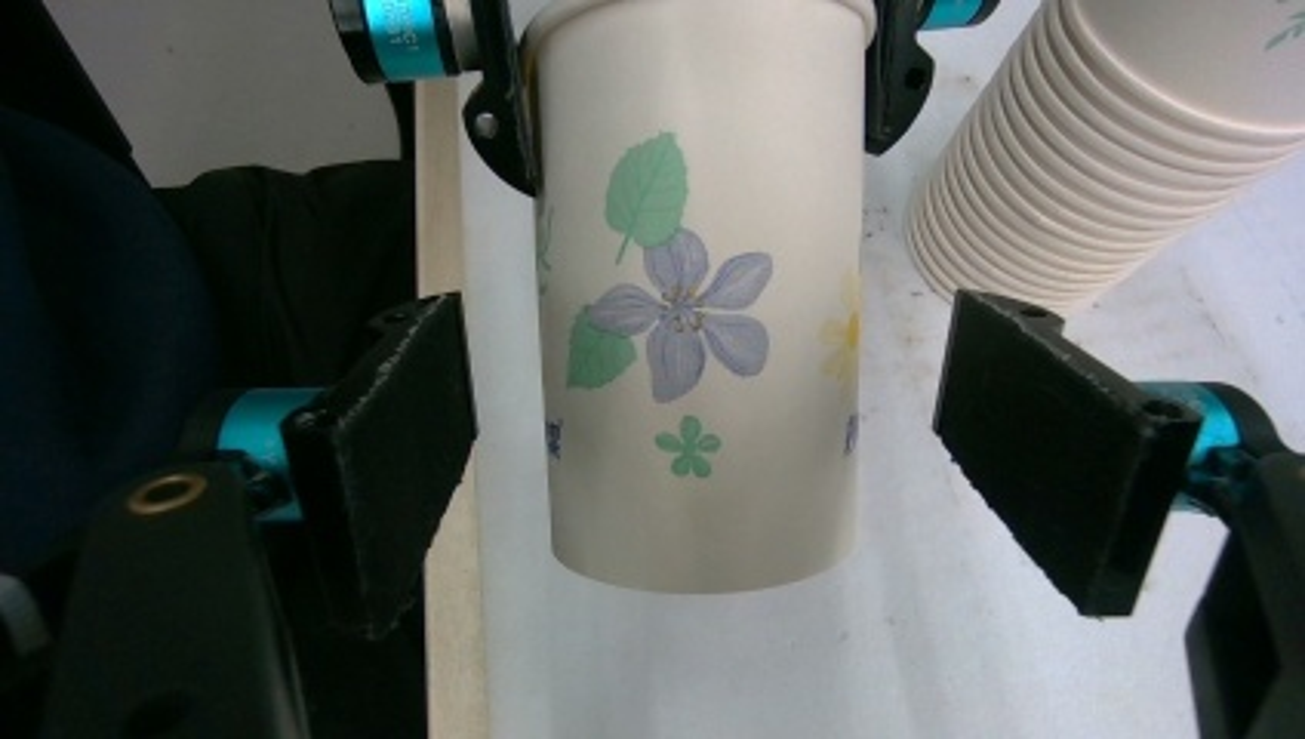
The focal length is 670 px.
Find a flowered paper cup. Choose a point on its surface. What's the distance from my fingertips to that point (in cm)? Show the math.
Where the fingertips would meet: pixel (705, 407), depth ≈ 11.2 cm
Flowered paper cup: pixel (694, 93), depth ≈ 8.2 cm
Forward = object depth - fingertip depth = 8.2 - 11.2 = -3.0 cm
Right of the fingertips ≈ -0.4 cm
Down from the fingertips ≈ -4.0 cm
Distance = √(forward² + right² + down²) = √((-3.0)² + (-0.4)² + (-4.0)²) = 5.0 cm
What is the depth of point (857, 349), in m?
0.10
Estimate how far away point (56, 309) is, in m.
0.23
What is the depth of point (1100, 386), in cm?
6.6
